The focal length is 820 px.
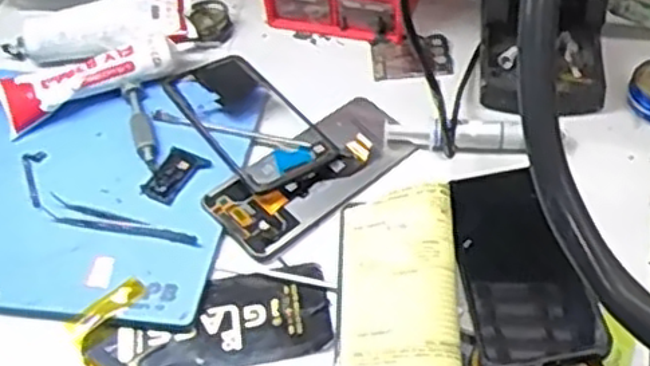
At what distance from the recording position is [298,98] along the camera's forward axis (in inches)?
26.91

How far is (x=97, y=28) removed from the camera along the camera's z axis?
0.71 meters

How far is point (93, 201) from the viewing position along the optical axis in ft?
2.02

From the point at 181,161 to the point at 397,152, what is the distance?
0.16 metres

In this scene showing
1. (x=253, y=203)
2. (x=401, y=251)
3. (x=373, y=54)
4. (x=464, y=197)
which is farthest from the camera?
(x=464, y=197)

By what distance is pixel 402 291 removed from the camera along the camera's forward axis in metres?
0.52

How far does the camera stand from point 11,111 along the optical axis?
2.229 feet

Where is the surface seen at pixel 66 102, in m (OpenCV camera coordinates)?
(-0.206, -0.065, 0.671)

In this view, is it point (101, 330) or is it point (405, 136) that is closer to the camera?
point (101, 330)

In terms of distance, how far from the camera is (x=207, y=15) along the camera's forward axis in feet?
2.37

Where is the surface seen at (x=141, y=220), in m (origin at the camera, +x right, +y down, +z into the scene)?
(-0.132, 0.027, 0.607)

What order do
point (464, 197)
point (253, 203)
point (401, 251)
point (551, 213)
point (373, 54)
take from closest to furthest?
point (551, 213), point (401, 251), point (253, 203), point (373, 54), point (464, 197)

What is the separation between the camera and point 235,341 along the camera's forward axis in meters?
0.54

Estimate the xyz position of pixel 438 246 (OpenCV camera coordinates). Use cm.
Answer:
(7.5, 4.1, 53.4)

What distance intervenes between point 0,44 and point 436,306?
461 mm

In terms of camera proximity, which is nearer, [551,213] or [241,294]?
[551,213]

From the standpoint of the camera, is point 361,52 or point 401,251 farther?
point 361,52

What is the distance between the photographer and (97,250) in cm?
58.5

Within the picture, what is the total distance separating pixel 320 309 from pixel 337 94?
201 mm

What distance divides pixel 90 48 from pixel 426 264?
1.197 ft

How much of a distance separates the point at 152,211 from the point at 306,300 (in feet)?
0.46

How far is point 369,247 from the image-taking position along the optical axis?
1.781 ft

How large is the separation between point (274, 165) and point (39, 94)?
20.1cm
